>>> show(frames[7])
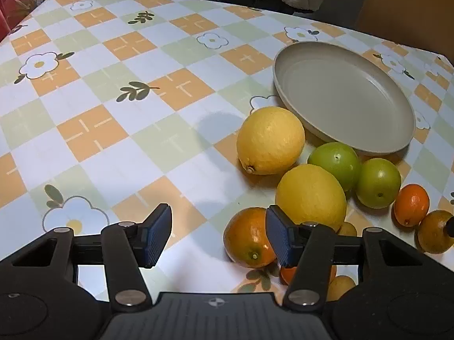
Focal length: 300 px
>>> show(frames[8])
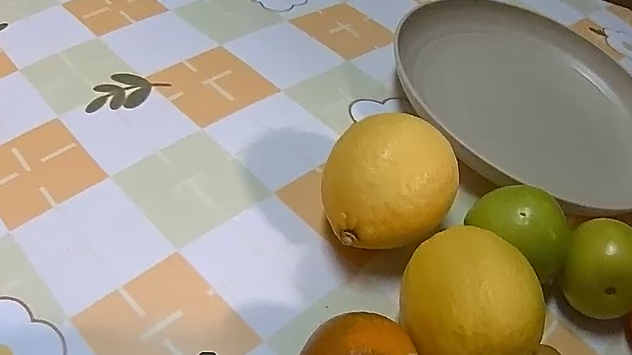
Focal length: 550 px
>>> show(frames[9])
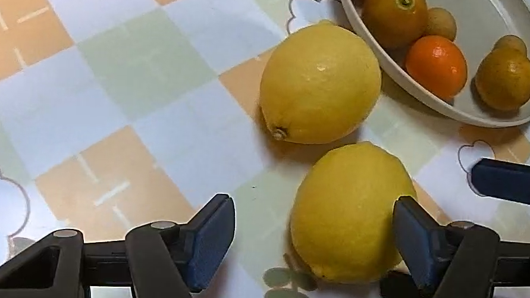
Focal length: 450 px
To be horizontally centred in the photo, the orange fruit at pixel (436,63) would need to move left.
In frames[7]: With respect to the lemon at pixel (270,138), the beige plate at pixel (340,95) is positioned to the right in the frame.
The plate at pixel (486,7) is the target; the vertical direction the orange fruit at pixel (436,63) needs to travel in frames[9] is up.
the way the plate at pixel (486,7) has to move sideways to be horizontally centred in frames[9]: left.
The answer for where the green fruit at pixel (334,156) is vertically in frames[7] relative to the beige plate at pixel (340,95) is down.
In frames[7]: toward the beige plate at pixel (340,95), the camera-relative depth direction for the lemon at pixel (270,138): farther
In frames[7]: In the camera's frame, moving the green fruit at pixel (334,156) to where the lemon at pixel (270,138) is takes 5.9 cm to the left, 1.5 cm up and 0.9 cm back.
